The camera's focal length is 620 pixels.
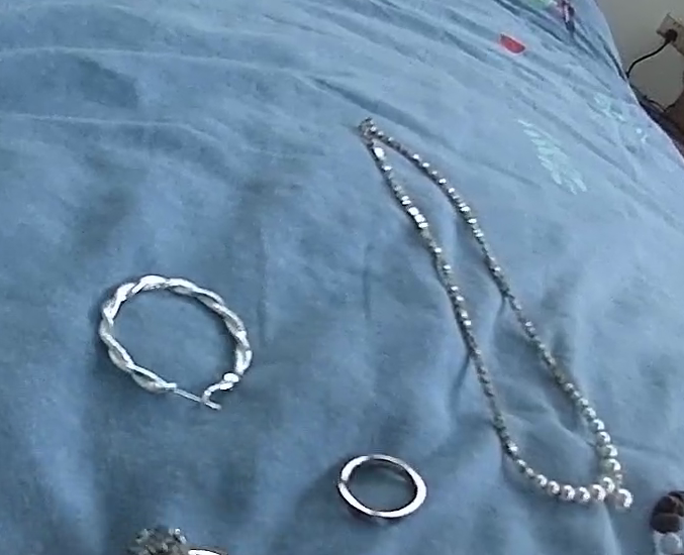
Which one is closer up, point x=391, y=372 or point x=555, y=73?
Point x=391, y=372.
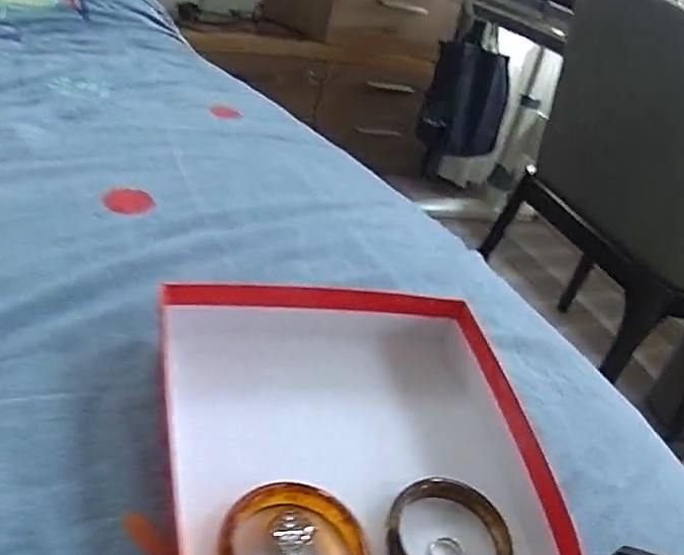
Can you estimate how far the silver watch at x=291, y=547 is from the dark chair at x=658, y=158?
About 91.5 cm.
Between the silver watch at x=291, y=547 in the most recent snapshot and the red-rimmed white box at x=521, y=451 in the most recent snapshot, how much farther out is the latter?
About 7.1 cm.
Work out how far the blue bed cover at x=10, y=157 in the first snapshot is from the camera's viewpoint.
About 17.0 cm.
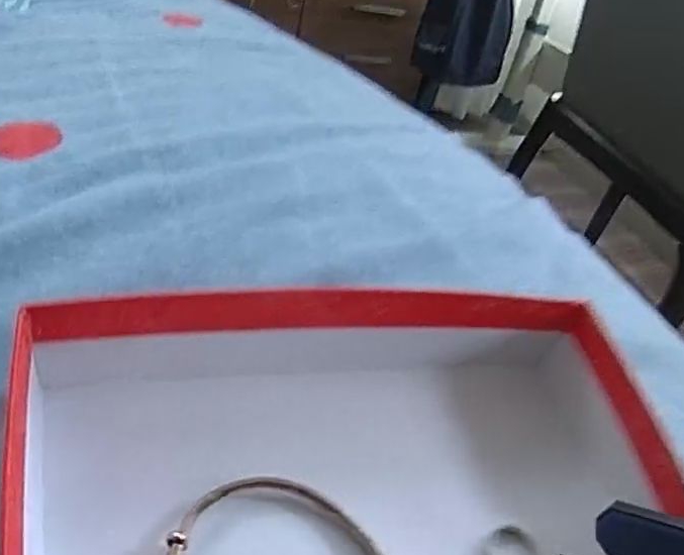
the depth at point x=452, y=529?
About 18.4 cm.
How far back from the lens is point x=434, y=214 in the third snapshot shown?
About 33.1 cm.
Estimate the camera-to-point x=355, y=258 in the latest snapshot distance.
About 27.6 cm.
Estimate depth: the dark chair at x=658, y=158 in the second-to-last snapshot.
About 92.1 cm.
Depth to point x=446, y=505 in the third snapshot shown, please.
About 19.0 cm.
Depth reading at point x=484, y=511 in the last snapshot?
About 19.2 cm.
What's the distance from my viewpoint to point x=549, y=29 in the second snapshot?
About 130.5 cm.
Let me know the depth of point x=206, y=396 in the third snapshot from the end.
About 14.2 cm.
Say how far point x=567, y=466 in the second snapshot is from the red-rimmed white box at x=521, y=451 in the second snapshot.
About 6.1 cm.
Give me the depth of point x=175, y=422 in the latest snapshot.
About 18.4 cm.
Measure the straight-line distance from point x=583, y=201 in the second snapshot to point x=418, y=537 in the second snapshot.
About 92.6 cm.
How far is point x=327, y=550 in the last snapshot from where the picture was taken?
About 16.7 cm.
